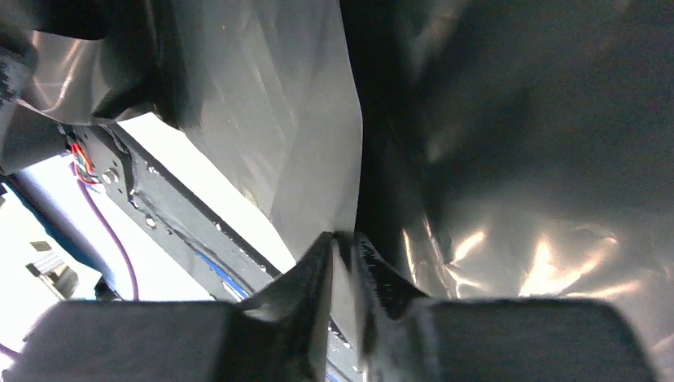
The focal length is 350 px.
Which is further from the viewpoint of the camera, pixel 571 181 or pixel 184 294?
pixel 184 294

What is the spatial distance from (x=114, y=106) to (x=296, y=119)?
0.096 meters

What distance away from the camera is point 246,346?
3.7 cm

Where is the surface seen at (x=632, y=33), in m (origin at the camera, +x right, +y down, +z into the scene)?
(0.076, -0.040, 0.088)

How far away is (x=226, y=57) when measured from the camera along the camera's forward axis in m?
0.177

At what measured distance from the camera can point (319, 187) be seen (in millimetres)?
171

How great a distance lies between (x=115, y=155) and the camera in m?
0.304

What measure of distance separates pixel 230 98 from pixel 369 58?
0.091m

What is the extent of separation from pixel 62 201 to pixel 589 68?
0.638 m

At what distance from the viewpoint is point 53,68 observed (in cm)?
14.7

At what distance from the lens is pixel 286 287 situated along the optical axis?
0.085 metres

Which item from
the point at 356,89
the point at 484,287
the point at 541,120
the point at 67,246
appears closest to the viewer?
the point at 541,120

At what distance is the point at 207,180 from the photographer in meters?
0.252

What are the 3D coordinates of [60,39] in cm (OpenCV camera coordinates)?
(-10.9, -6.0, 14.1)

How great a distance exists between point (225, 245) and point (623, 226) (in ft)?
0.842

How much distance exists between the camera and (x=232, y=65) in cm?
17.7

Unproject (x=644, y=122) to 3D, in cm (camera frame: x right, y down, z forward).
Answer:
(8.6, -1.9, 9.5)

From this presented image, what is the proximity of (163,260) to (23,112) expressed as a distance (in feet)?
0.596

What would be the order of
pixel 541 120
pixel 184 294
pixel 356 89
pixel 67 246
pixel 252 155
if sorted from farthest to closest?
1. pixel 67 246
2. pixel 184 294
3. pixel 252 155
4. pixel 356 89
5. pixel 541 120

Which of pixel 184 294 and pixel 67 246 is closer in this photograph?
pixel 184 294

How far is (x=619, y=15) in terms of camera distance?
3.47 inches

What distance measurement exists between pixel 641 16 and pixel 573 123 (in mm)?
30

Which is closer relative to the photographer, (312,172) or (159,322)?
(159,322)
